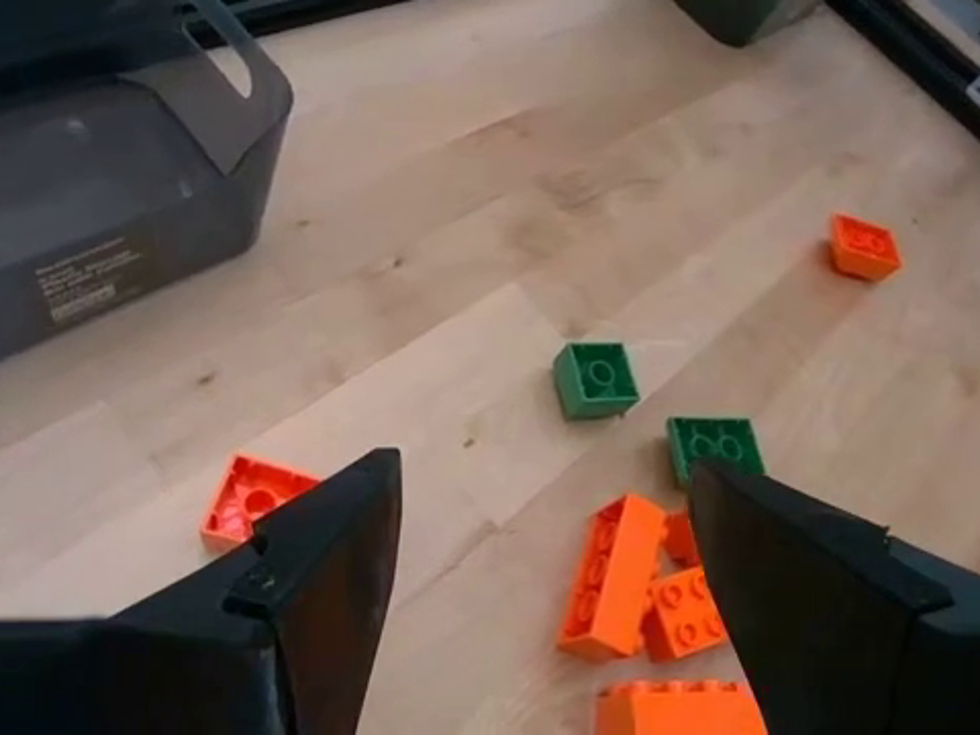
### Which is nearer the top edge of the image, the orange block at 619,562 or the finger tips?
The finger tips are nearer the top of the image than the orange block at 619,562.

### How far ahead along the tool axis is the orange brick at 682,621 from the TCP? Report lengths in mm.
130 millimeters from the fingertips.

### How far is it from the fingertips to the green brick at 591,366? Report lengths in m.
Something like 0.225 meters.

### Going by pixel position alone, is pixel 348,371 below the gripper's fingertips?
No.

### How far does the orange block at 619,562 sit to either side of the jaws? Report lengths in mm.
Roughly 46 millimeters right for the orange block at 619,562.

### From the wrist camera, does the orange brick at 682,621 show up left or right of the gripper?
The answer is right.

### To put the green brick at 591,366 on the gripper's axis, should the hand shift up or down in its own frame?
In the gripper's own frame, pointing straight at the green brick at 591,366 requires the gripper to move down.

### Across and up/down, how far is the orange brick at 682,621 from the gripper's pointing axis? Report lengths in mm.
Aligning the claw with the orange brick at 682,621 in gripper coordinates takes 74 millimeters right and 138 millimeters down.

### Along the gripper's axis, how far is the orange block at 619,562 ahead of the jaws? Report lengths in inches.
5.2 inches along the approach axis.

